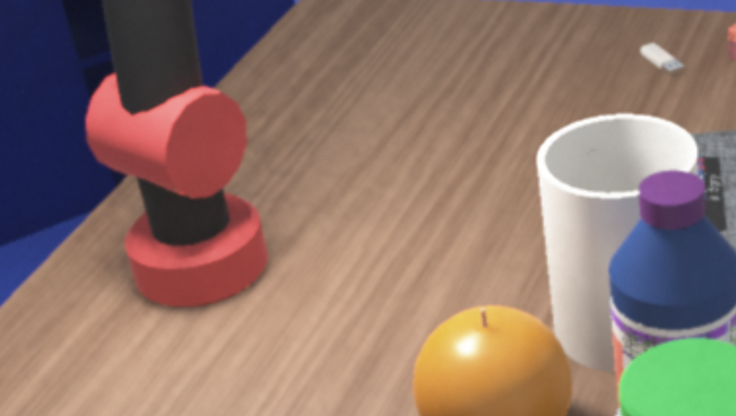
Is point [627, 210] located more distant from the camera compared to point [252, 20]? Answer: no
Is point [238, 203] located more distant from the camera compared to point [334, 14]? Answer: no
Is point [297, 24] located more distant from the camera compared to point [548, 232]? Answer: yes
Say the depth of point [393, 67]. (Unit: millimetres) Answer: 1131
